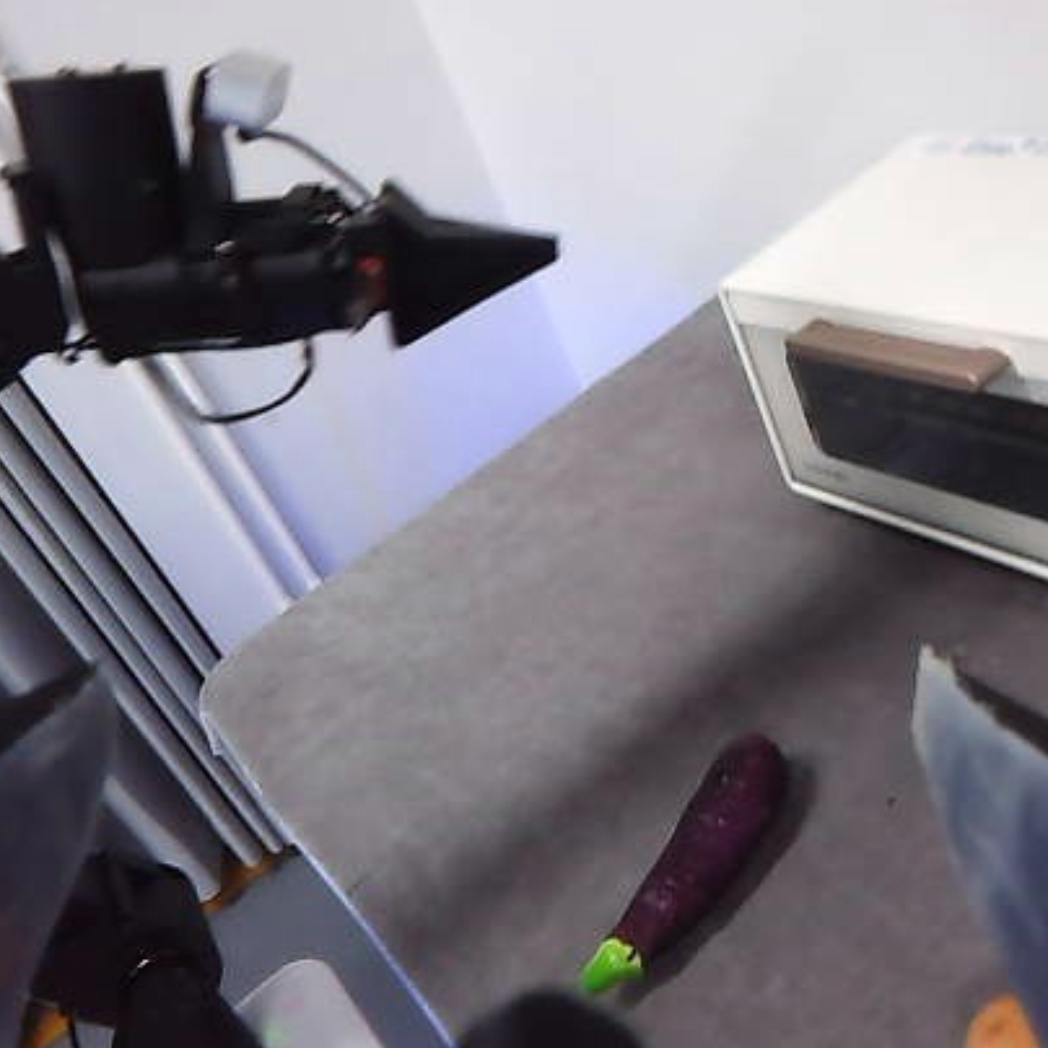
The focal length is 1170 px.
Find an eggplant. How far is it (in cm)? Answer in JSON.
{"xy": [727, 818], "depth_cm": 62.6}
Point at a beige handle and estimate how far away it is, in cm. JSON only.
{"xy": [911, 359], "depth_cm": 63.1}
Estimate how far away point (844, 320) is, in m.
0.681
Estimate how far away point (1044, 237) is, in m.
0.645
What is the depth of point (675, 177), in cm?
134.9
